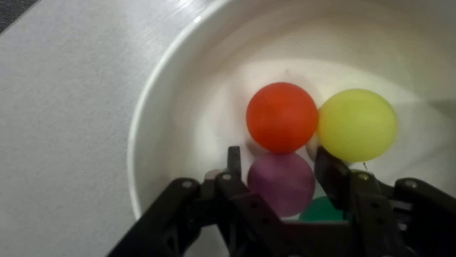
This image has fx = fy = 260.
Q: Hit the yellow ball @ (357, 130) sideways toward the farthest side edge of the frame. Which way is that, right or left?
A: left
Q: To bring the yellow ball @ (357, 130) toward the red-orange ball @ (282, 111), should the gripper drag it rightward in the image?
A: no
